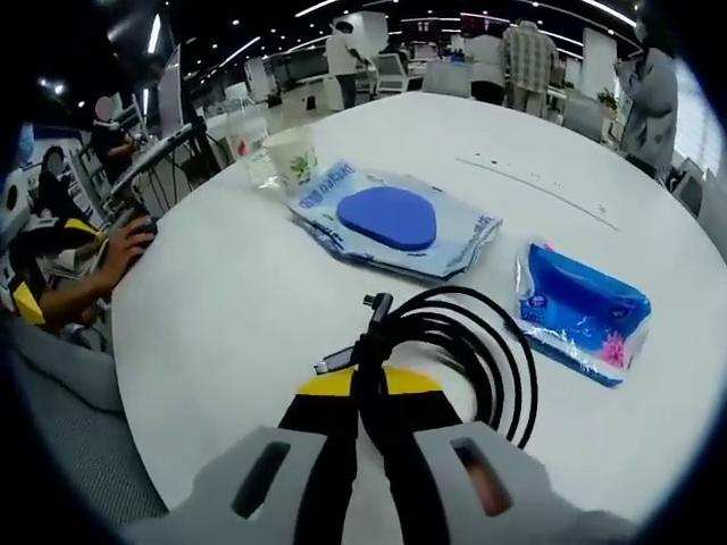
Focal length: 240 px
What's the z-distance of the surface at (459, 400) from the camera? Tell me briefly.
Answer: Seen from the camera, the surface at (459, 400) lies at a depth of 13 centimeters.
What's the z-distance of the surface at (434, 81) from the camera? Tell me briefly.
Answer: Seen from the camera, the surface at (434, 81) lies at a depth of 168 centimeters.
What's the z-distance of the surface at (231, 299) from the camera? Tell me briefly.
Answer: Seen from the camera, the surface at (231, 299) lies at a depth of 20 centimeters.
What's the z-distance of the surface at (233, 403) from the camera? Tell me briefly.
Answer: Seen from the camera, the surface at (233, 403) lies at a depth of 14 centimeters.
What's the z-distance of the surface at (464, 119) from the camera? Tell me briefly.
Answer: Seen from the camera, the surface at (464, 119) lies at a depth of 48 centimeters.
What's the z-distance of the surface at (436, 112) from the camera? Tell me briefly.
Answer: Seen from the camera, the surface at (436, 112) lies at a depth of 54 centimeters.
